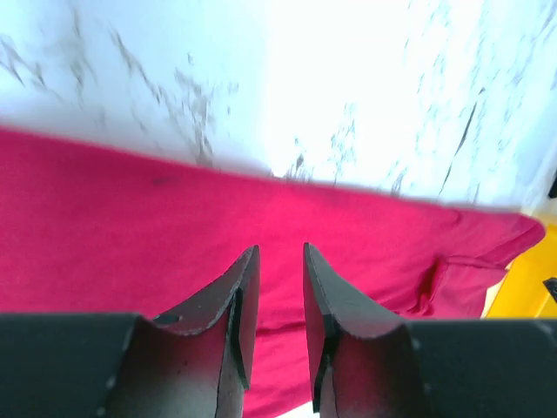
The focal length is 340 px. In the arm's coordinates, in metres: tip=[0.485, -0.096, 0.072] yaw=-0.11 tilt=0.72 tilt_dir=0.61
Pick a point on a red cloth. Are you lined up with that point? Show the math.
Red cloth: at (107, 230)
Going straight down, the gripper lands at: (223, 208)
Offset right in the image ≈ -0.060 m
Offset up in the image ≈ 0.004 m
Image right, in the arm's axes = (cos(yaw), sin(yaw)) = (cos(-0.11), sin(-0.11)) = (0.994, -0.110)
Image up, in the arm's axes = (-sin(yaw), cos(yaw)) = (0.110, 0.994)
Move = offset right · image right + offset up · image up = -0.060 · (0.994, -0.110) + 0.004 · (0.110, 0.994) = (-0.059, 0.011) m
Goal = tip + move = (0.485, -0.096) + (-0.059, 0.011) = (0.426, -0.085) m
Length of the move = √((-0.059)² + 0.011²) = 0.060 m
Lined up (within 0.02 m)? 0.060 ≥ 0.02, so no
